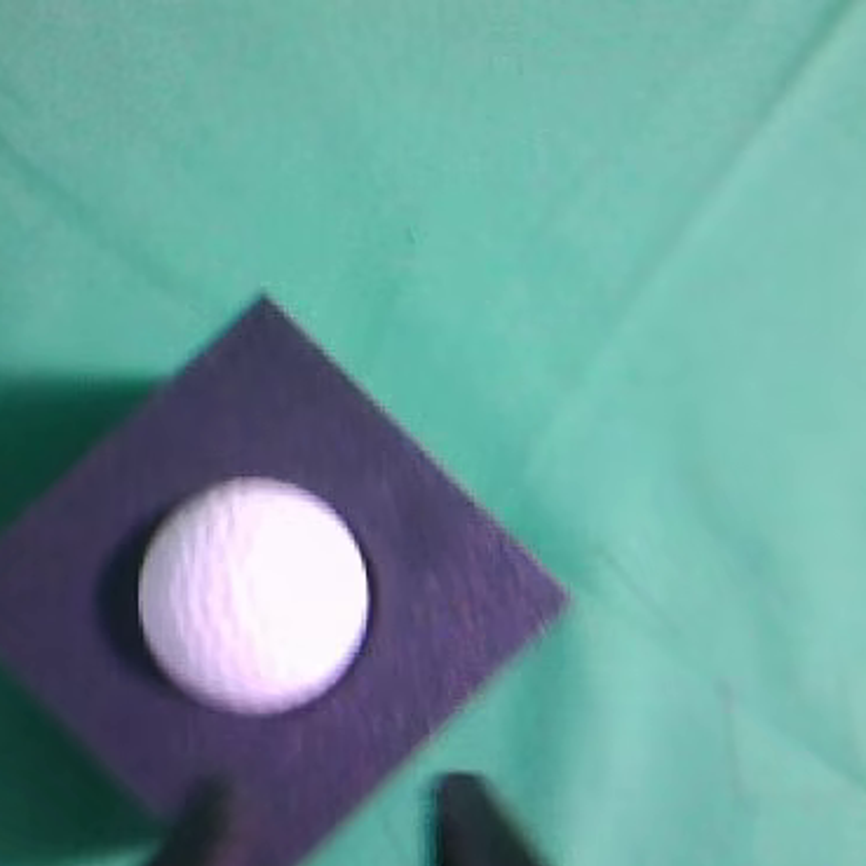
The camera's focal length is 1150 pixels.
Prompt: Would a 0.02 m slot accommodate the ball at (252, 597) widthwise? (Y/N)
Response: N.

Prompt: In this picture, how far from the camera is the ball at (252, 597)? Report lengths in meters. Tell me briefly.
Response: It's roughly 0.190 m from the lens.

